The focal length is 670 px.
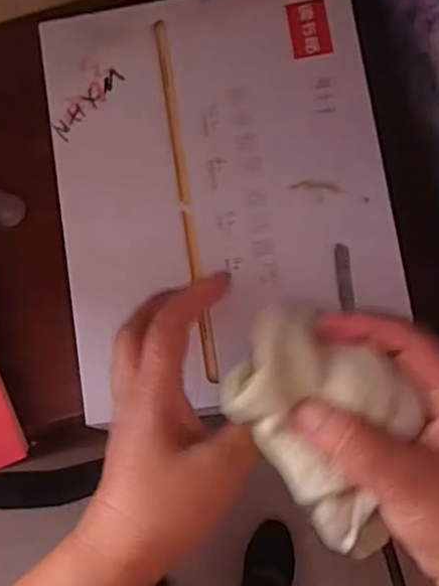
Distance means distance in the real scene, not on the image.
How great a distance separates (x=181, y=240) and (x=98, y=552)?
8.87 inches

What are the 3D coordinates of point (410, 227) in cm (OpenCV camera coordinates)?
(15.3, -5.1, 55.8)

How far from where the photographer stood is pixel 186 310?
1.102ft

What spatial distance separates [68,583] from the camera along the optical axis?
0.28 m

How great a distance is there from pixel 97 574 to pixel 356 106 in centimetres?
34.0

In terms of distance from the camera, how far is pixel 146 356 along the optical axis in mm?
331

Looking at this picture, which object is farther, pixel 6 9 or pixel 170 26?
pixel 6 9

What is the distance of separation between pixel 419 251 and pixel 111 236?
249 millimetres

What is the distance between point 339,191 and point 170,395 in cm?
20.3

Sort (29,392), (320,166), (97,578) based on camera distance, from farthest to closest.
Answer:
(29,392), (320,166), (97,578)

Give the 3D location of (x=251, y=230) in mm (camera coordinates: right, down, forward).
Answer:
(20, -40, 451)

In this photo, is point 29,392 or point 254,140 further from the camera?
point 29,392

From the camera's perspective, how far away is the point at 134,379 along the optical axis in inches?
12.95

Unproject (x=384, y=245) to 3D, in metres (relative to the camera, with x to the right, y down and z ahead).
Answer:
(0.105, -0.029, 0.443)

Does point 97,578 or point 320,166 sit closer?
point 97,578

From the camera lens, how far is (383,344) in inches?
12.25

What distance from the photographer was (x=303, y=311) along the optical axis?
0.32m

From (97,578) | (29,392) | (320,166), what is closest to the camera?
(97,578)

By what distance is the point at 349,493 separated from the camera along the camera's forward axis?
0.30m

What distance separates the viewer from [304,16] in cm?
48.2

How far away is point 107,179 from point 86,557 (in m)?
0.26

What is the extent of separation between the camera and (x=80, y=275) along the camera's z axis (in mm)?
447

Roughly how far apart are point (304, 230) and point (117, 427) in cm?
19.6
